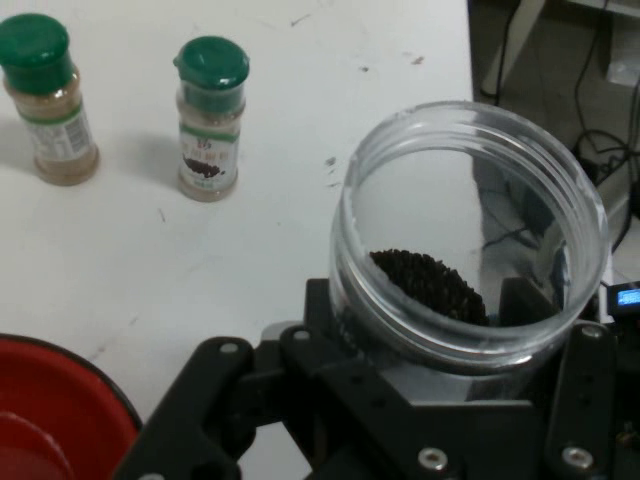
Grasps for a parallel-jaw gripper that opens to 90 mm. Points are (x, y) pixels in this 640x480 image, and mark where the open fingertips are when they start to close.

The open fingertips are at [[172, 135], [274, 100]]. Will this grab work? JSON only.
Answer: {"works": true}

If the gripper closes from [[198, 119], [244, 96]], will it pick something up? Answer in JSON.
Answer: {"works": false, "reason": "too_narrow"}

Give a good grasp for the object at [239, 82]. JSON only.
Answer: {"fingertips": [[154, 98], [267, 104]]}

